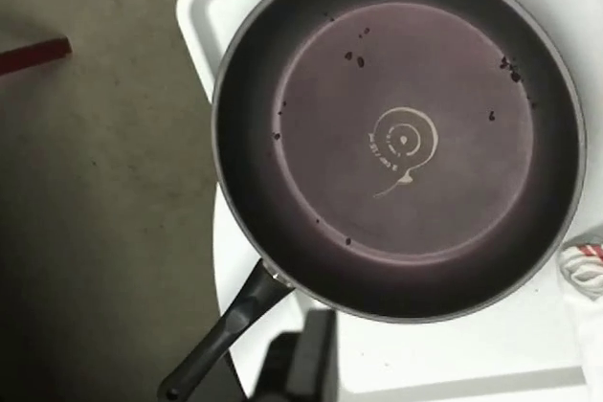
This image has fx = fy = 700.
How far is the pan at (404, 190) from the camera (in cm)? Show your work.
Actual size ≈ 31.1 cm
Opposite edges: (215, 164), (564, 231)
Size in the image = √((564 − 215)² + (231 − 164)²) = 355 px
Distance = focal length × actual size ÷ size in the image = 700 × 31.1 ÷ 355 = 61.3 cm
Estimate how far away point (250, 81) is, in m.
0.611
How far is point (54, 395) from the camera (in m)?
1.928
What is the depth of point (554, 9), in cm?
55.1
